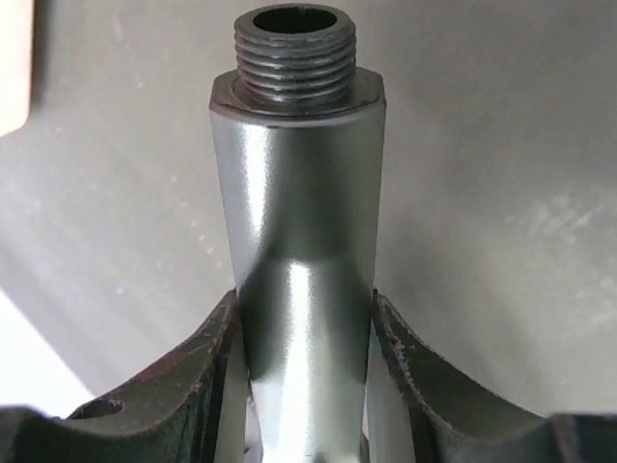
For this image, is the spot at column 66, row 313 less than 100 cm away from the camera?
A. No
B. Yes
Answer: B
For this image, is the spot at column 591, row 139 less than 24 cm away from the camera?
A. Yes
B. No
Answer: A
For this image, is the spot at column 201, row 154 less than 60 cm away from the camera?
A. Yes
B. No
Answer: A
